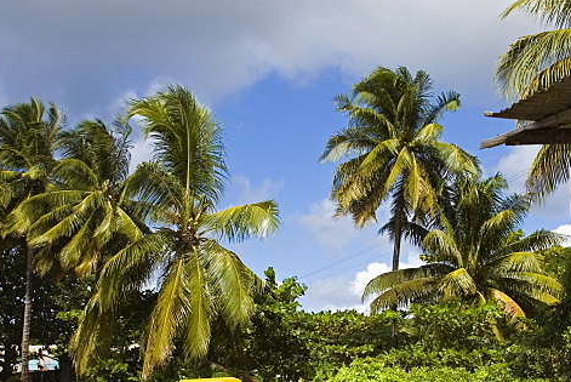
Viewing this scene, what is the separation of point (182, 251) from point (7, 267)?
48.8ft

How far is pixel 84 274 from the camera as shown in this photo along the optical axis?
2009cm

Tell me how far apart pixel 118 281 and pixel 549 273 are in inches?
530

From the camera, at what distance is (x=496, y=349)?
54.1 feet

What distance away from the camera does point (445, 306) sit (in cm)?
1700

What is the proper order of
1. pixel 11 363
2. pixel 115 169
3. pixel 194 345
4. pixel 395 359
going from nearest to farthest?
pixel 194 345
pixel 395 359
pixel 115 169
pixel 11 363

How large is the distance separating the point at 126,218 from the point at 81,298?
8.62m

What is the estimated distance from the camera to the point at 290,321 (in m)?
15.9

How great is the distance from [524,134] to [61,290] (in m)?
22.7

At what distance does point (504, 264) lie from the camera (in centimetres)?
2061

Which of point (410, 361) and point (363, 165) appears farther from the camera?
point (363, 165)

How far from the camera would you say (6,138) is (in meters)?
26.3

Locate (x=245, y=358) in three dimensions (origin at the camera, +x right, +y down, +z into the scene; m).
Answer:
(-0.81, 3.39, 15.35)

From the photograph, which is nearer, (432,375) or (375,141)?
(432,375)

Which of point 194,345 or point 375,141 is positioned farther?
point 375,141

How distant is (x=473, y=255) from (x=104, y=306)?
10.5m

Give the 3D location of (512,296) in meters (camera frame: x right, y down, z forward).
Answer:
(6.41, 2.98, 21.28)

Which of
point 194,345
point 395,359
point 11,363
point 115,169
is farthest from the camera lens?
point 11,363

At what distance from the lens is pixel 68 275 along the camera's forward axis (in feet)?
83.3

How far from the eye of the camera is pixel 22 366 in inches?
1028

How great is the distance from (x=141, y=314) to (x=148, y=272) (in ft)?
3.28

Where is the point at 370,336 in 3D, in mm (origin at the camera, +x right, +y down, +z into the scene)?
(2013, 3453, 17905)

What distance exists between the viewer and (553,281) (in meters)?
19.9
